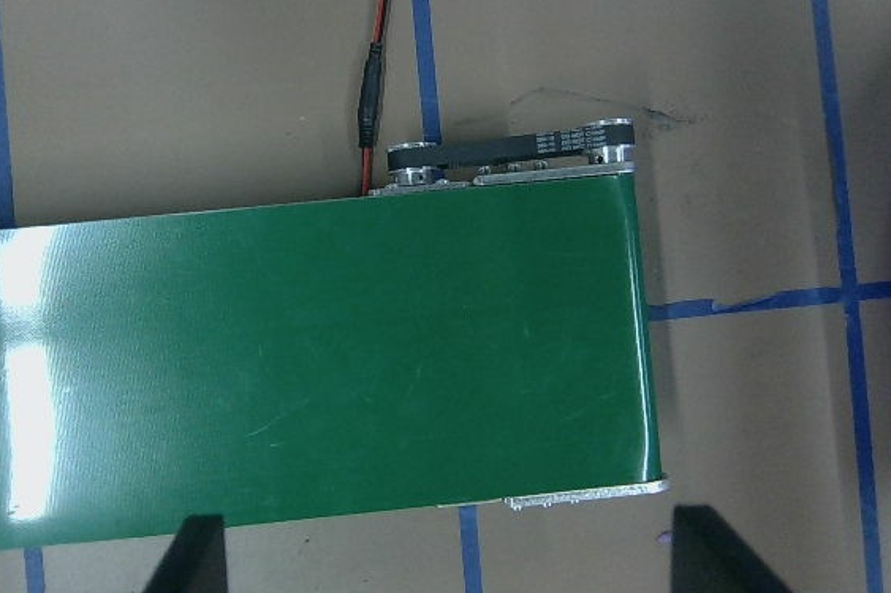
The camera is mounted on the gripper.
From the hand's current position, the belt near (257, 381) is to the left.
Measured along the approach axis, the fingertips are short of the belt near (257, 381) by 18.7 centimeters.
